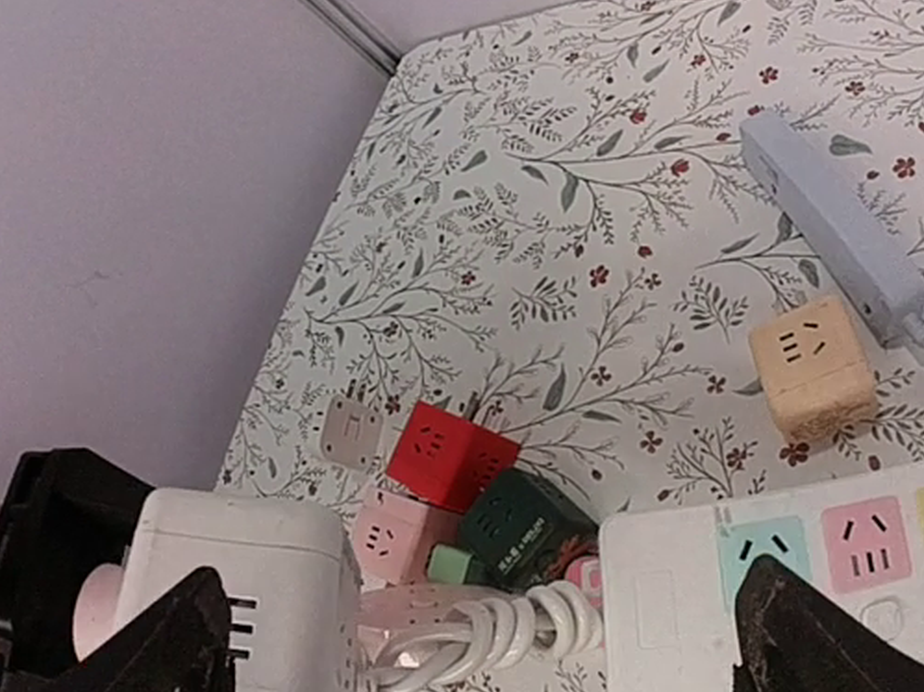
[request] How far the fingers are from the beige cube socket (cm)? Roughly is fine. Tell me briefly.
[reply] The gap from the gripper tips to the beige cube socket is around 26 cm.
